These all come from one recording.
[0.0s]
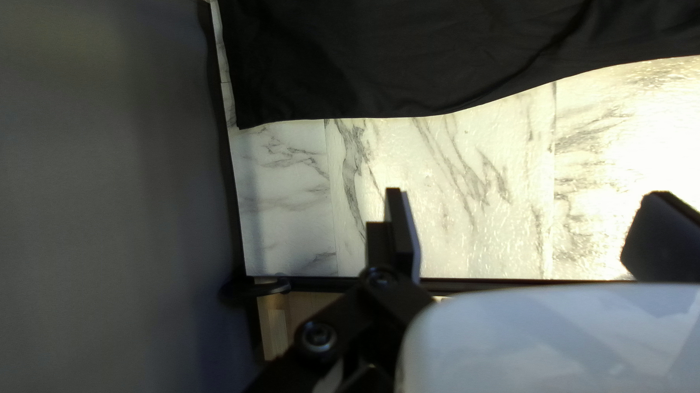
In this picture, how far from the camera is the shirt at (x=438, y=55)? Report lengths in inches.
About 20.4 inches.
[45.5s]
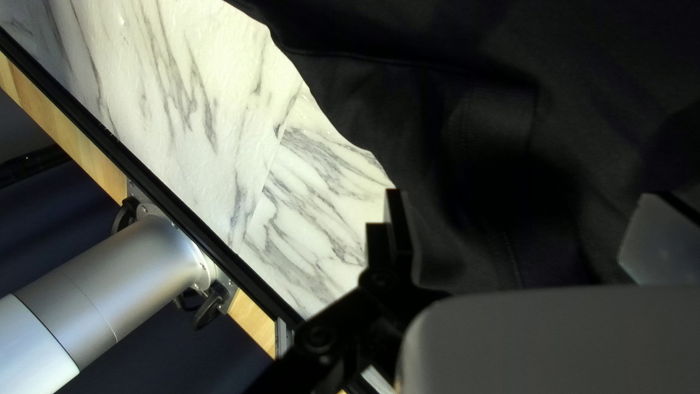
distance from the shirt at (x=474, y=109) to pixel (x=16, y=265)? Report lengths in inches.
The distance is about 31.7 inches.
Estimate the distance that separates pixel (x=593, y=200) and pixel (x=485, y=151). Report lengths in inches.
roughly 2.0 inches
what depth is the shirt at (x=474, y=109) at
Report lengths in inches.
The shirt at (x=474, y=109) sits about 6.6 inches away.
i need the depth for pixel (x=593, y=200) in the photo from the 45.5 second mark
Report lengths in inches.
Roughly 6.6 inches.
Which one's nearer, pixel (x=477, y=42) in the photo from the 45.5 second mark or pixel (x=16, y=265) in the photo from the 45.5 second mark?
Pixel (x=477, y=42) in the photo from the 45.5 second mark, by the look of it.
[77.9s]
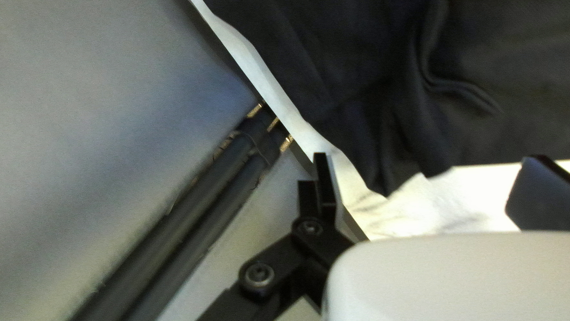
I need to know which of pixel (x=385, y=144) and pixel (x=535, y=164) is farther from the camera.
That's pixel (x=385, y=144).
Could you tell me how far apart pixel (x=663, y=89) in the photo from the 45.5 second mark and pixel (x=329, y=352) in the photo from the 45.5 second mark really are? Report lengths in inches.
I get 5.7 inches.
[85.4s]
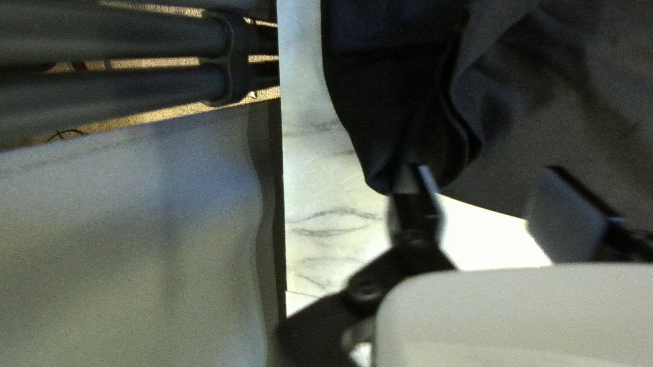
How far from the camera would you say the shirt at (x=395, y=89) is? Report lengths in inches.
Estimated at 7.4 inches.
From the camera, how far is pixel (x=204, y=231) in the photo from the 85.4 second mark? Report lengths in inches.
Around 8.4 inches.
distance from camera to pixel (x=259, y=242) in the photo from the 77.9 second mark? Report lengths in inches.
Around 10.7 inches.
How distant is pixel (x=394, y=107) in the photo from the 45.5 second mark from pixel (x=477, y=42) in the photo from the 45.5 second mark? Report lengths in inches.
approx 1.7 inches
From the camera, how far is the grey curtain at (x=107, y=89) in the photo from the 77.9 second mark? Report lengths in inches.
Its depth is about 8.1 inches.
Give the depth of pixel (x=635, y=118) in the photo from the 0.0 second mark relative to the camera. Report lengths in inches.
Looks like 18.9 inches.
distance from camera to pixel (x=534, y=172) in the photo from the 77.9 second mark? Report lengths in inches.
I'd estimate 5.2 inches.
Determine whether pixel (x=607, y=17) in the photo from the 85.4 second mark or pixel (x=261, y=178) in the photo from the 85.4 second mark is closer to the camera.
That's pixel (x=607, y=17) in the photo from the 85.4 second mark.
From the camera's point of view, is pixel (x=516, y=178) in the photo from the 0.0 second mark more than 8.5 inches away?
Yes
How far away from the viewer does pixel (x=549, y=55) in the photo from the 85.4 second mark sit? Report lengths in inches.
Around 6.3 inches.
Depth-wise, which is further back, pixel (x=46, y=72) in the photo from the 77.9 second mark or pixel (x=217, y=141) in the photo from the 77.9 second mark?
The farther one is pixel (x=217, y=141) in the photo from the 77.9 second mark.
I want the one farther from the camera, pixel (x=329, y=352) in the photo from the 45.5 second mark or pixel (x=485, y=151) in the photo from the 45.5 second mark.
My answer is pixel (x=485, y=151) in the photo from the 45.5 second mark.
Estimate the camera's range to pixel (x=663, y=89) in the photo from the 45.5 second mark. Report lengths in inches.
Looks like 5.4 inches.
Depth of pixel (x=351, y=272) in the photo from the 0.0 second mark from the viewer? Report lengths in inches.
Depth: 24.0 inches.
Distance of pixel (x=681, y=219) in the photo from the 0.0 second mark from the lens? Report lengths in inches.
4.8 inches or so.
